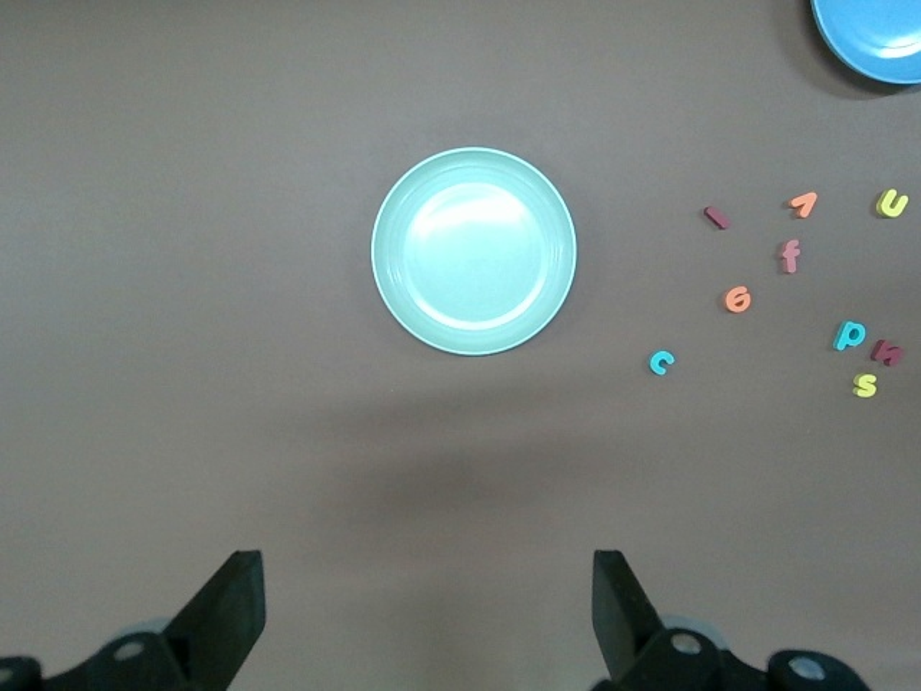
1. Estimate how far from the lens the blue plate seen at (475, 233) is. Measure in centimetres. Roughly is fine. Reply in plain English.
Estimated at 55cm.
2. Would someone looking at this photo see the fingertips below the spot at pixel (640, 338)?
Yes.
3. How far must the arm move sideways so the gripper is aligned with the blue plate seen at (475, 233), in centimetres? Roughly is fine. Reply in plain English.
About 2cm to the right, I think.
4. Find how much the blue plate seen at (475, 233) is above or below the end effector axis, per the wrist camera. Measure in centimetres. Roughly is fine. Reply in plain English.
That's 14cm up, gripper frame.
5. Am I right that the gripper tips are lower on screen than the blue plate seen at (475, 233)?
Yes.
